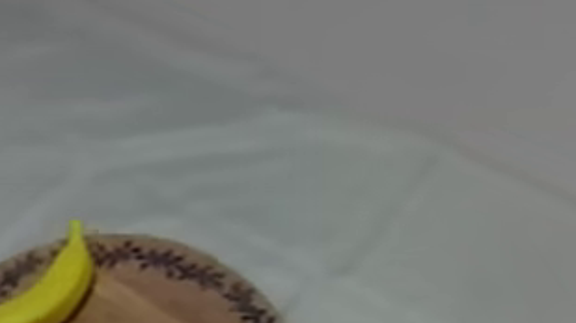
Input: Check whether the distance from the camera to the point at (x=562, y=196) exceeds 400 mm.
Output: yes
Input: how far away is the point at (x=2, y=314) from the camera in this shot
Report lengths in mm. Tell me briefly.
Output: Estimated at 486 mm.
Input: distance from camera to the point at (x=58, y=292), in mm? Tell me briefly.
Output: 503 mm or so.
